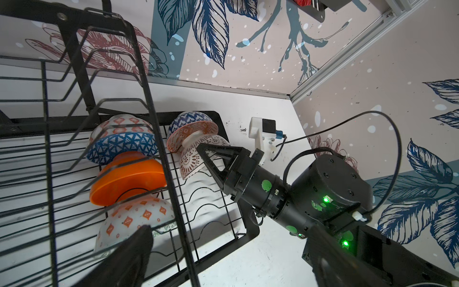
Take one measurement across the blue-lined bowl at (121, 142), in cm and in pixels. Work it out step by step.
Actual span: about 5.6 cm
Edges: (114, 116), (121, 152)
Apparent span = sqrt((121 - 114)^2 + (152 - 116)^2) = 37 px
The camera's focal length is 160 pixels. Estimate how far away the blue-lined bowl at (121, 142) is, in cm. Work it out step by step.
Depth = focal length * actual span / apparent span = 160 * 5.6 / 37 = 24.2 cm
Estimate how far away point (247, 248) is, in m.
0.39
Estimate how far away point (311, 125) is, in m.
0.75
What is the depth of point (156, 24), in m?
0.37
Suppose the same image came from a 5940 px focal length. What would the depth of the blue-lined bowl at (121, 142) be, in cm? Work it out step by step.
Depth = focal length * actual span / apparent span = 5940 * 5.6 / 37 = 899.0 cm
